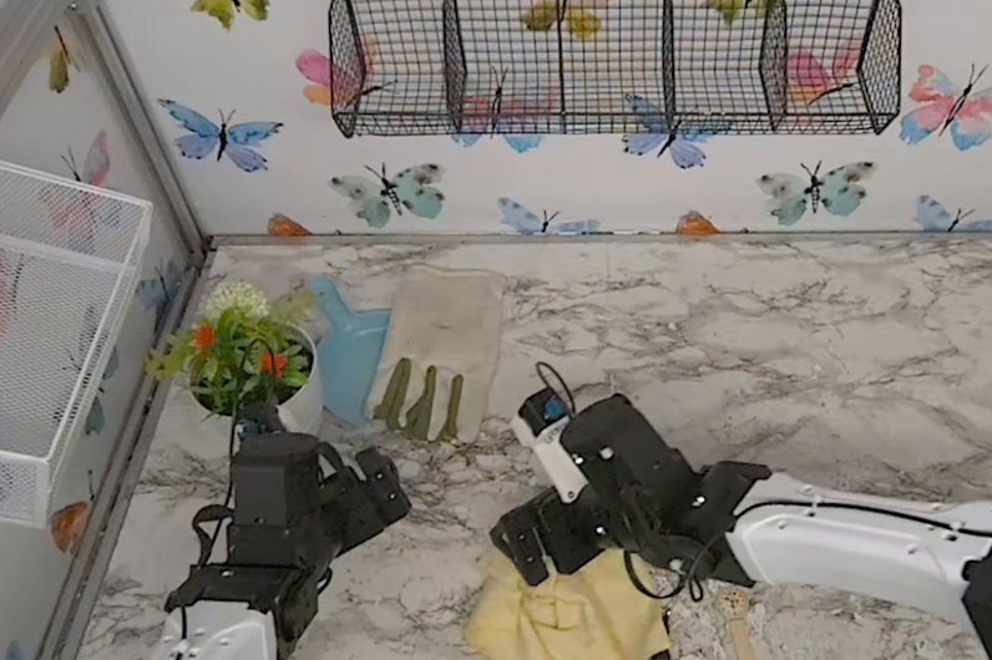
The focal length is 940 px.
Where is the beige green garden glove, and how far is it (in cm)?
(444, 323), 111.9 cm
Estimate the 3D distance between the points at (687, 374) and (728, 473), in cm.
42.0
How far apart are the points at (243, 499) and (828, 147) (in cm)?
81.5
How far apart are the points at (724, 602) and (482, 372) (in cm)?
37.7
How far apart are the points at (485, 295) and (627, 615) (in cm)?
44.4
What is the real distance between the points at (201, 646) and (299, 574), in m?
0.11
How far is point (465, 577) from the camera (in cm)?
93.4
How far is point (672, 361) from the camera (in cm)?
111.0
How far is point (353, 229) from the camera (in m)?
1.27
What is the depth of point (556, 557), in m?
0.78
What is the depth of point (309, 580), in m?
0.67
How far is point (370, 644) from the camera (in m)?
0.90
